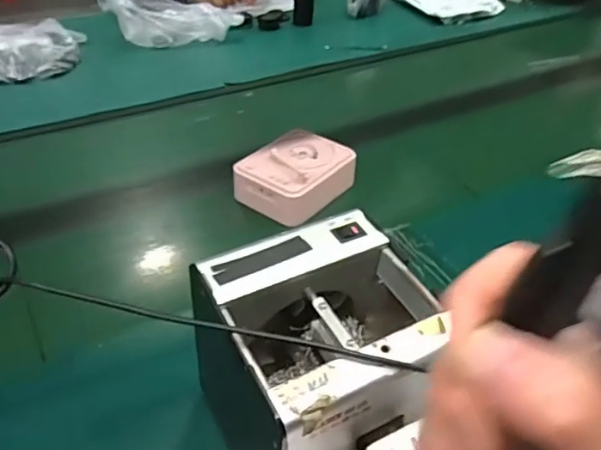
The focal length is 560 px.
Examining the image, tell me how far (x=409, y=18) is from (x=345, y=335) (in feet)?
3.165

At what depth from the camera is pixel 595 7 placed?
131.2 centimetres

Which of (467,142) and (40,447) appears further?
(467,142)

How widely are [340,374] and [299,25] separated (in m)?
0.928

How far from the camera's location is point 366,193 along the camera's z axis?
3.098 ft

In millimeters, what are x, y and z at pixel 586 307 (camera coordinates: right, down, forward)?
(71, 21, 140)

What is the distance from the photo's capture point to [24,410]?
0.434 m

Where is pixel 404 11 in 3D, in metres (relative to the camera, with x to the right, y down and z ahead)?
(0.213, -0.437, 1.152)

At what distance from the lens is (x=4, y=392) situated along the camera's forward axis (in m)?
0.440

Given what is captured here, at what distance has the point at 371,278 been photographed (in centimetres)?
38.4

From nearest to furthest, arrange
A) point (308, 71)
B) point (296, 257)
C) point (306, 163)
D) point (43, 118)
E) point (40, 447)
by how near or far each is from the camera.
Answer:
point (296, 257), point (40, 447), point (306, 163), point (43, 118), point (308, 71)

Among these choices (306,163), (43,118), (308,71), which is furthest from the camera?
(308,71)

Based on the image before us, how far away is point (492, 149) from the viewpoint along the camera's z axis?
859mm

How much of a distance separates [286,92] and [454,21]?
0.414 meters

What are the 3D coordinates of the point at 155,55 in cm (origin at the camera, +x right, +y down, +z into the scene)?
(-25.3, -29.5, 97.9)

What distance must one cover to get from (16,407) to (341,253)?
28.4 cm

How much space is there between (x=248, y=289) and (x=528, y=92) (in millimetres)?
636

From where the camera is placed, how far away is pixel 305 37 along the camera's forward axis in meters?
1.110

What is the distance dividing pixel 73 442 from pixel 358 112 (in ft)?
2.392

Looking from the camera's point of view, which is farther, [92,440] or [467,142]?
[467,142]

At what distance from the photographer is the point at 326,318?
0.338 m

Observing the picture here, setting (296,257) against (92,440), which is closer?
(296,257)

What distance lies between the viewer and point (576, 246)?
0.147 metres
